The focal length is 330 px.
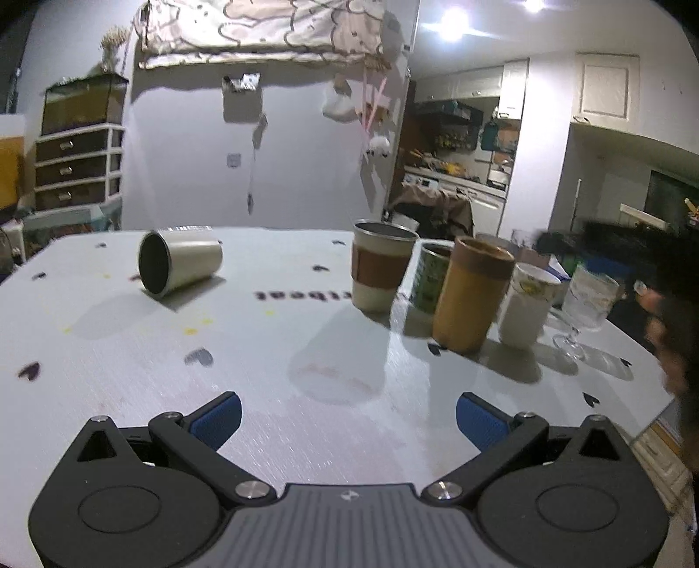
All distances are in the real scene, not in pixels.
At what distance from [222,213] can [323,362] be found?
110.2cm

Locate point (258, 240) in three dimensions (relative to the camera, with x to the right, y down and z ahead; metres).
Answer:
(-0.178, -0.156, 0.619)

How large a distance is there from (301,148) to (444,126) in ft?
9.120

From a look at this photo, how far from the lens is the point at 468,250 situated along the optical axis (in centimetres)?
31.4

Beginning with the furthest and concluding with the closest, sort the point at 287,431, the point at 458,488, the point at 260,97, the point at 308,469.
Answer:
the point at 260,97, the point at 287,431, the point at 308,469, the point at 458,488

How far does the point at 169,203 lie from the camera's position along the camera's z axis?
109.4 centimetres

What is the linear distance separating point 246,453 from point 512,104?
249.8 centimetres

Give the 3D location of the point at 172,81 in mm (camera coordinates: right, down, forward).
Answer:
(-657, -887, 845)

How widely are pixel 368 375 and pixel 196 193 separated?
1.154m

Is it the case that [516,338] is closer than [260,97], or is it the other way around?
[516,338]

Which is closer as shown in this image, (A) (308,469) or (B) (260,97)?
(A) (308,469)

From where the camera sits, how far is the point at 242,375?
0.273m

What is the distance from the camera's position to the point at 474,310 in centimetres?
33.6

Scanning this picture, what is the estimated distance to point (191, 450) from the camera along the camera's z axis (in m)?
0.073

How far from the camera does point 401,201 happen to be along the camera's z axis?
1.357 metres

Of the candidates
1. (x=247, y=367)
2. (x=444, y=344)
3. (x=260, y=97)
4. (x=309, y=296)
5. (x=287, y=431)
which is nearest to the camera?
(x=287, y=431)

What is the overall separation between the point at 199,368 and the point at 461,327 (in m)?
0.273

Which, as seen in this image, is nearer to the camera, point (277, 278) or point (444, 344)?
point (444, 344)

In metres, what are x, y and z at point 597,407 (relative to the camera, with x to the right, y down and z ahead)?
(0.294, 0.104, 0.291)

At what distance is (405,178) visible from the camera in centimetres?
323.7

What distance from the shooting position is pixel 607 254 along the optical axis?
0.521ft

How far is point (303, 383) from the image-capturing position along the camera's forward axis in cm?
27.8

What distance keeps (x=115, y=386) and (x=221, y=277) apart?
249 mm
